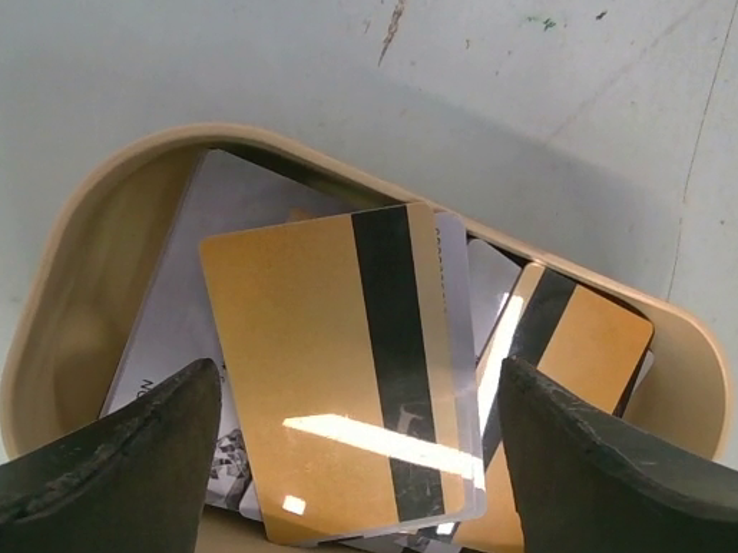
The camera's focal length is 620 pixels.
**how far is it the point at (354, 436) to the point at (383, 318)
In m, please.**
0.032

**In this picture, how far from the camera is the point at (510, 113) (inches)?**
7.6

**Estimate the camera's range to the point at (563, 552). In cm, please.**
9.7

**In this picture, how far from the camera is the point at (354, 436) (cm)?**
15.4

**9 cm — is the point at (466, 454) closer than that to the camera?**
No.

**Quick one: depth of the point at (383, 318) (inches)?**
5.8

